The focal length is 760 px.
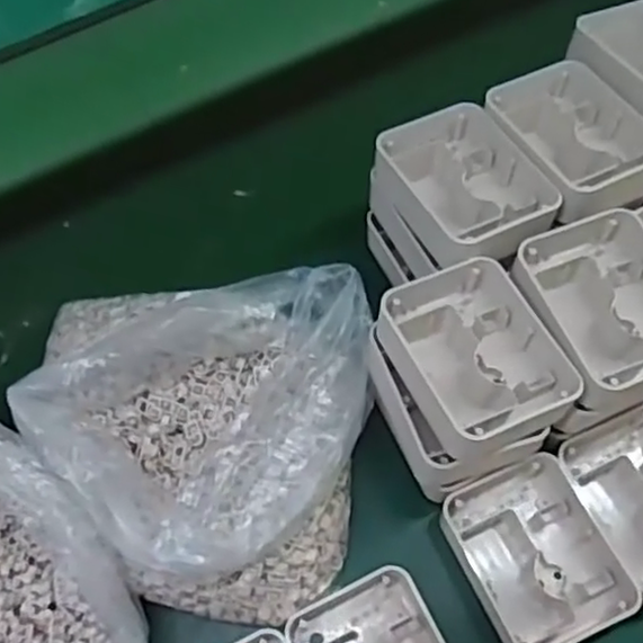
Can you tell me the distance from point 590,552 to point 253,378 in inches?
11.59

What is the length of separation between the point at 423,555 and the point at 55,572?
0.27 metres

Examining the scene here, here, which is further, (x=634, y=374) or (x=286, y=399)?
(x=286, y=399)

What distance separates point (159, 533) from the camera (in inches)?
20.10

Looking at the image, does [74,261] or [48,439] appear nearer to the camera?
[48,439]

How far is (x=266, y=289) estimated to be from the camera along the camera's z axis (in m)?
0.62

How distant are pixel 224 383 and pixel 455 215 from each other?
0.751 ft

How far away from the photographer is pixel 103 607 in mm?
511

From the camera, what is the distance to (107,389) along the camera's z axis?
1.957ft

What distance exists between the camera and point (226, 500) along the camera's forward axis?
536 millimetres

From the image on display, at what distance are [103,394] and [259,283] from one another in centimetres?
15.3

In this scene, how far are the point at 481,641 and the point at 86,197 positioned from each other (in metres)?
0.55

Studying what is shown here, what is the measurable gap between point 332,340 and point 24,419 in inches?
9.05

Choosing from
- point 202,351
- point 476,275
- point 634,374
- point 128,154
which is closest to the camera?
point 634,374

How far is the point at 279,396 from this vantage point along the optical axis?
577 millimetres

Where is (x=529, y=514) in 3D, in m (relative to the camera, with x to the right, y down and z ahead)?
(0.162, 0.151, 0.587)

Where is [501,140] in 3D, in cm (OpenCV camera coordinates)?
(14.5, -14.6, 62.3)

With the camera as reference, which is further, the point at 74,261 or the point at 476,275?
the point at 74,261

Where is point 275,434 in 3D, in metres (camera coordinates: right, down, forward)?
(-0.034, 0.084, 0.557)

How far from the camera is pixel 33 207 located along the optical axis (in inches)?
29.61

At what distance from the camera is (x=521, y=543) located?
570 millimetres

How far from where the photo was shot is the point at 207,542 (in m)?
0.50

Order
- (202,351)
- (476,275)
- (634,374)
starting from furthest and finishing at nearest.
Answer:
(202,351), (476,275), (634,374)
